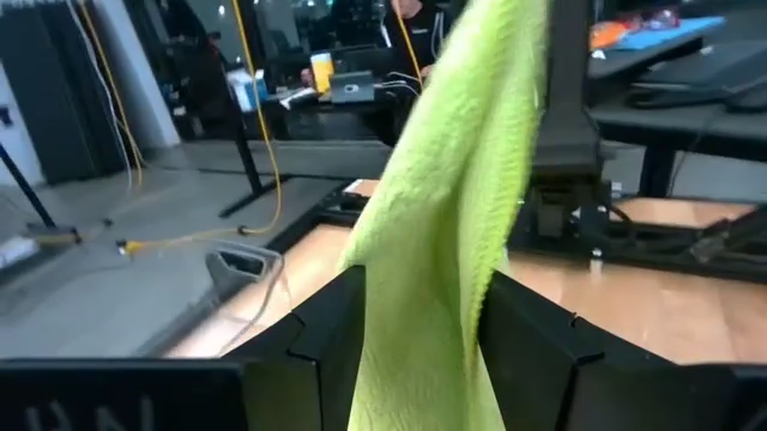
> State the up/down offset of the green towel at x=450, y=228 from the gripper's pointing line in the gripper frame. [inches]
Up by 0.7 in
